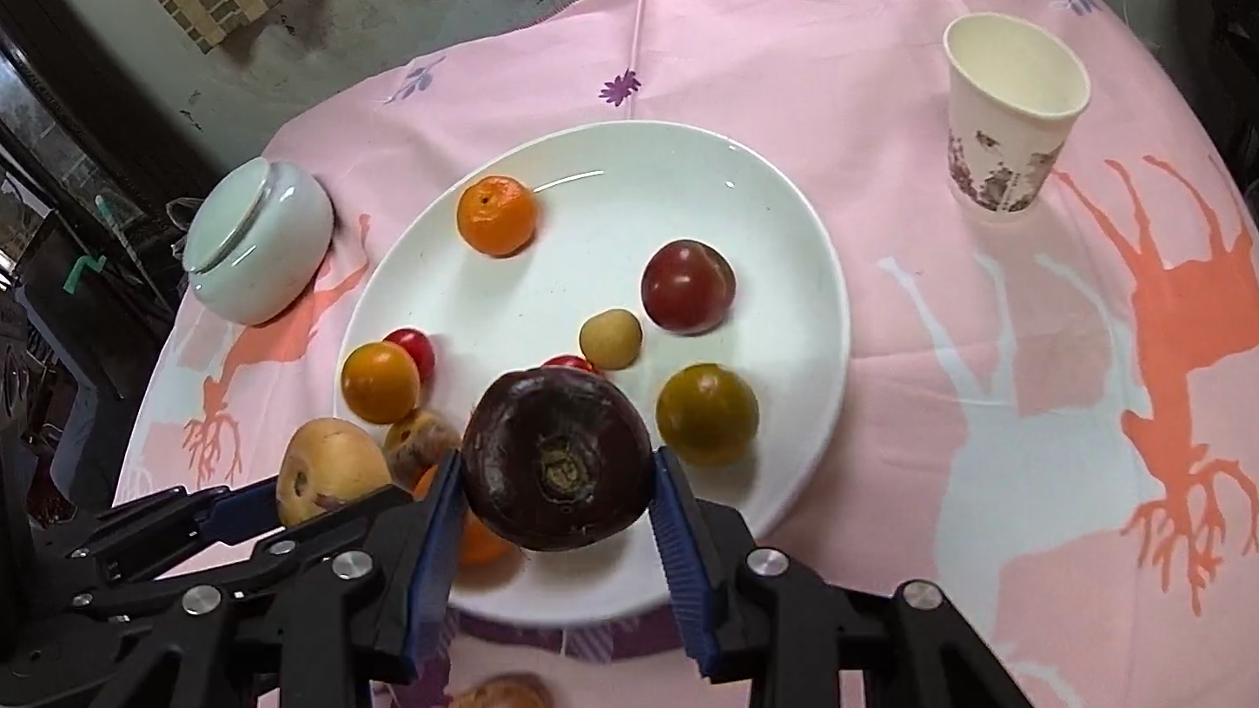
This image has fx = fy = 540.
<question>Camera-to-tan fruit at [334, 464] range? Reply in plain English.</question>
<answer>About 5.9 in from the camera.</answer>
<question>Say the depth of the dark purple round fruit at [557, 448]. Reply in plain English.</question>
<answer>That's 4.4 in.</answer>
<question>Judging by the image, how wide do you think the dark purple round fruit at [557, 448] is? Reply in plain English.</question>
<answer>1.6 in, roughly.</answer>
